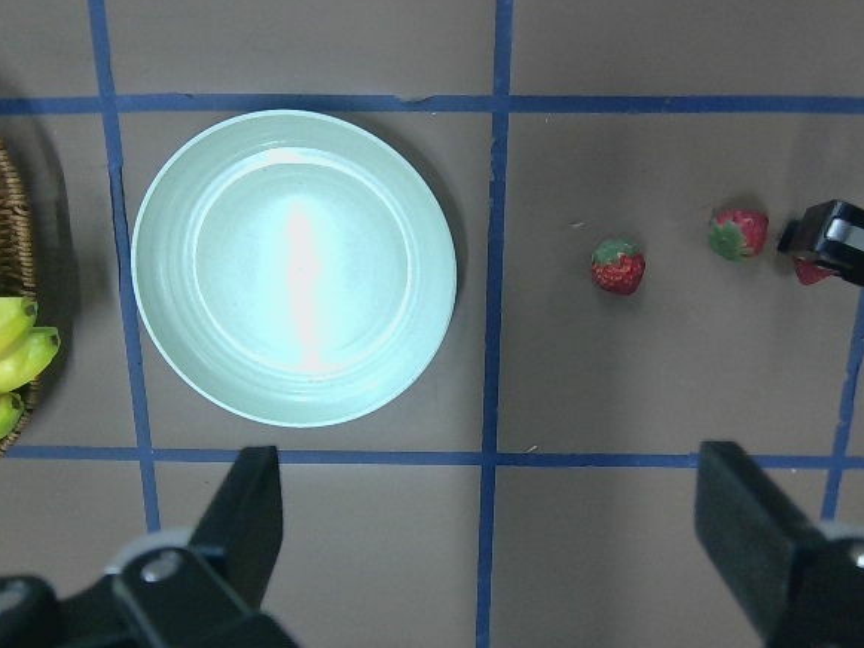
> left or right of the jaws: the plate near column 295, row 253
Left
> Report the distance the plate lies ahead of the fingertips along the gripper's heading.
~11 in
